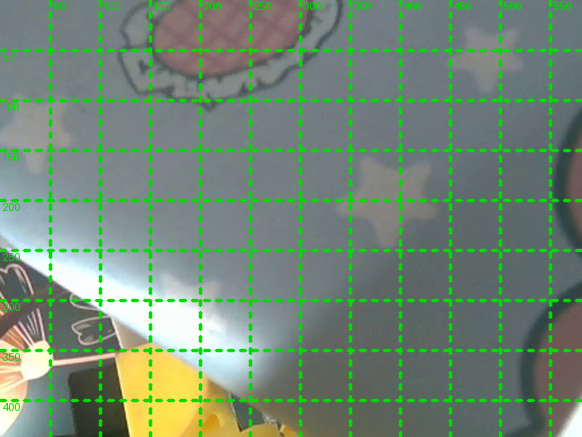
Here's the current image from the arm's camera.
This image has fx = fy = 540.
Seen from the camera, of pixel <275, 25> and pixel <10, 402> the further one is pixel <10, 402>.
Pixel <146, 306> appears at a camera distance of 5.6 centimetres.
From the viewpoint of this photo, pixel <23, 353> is 69.7 centimetres away.
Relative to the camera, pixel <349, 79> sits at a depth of 5.2 centimetres.
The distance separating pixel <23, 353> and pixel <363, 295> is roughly 76.2 centimetres.
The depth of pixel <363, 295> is 5.3 centimetres.
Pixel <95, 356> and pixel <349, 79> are 73.9 centimetres apart.
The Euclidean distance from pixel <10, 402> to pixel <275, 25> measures 79.4 centimetres.
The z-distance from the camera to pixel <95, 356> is 70.9 centimetres.
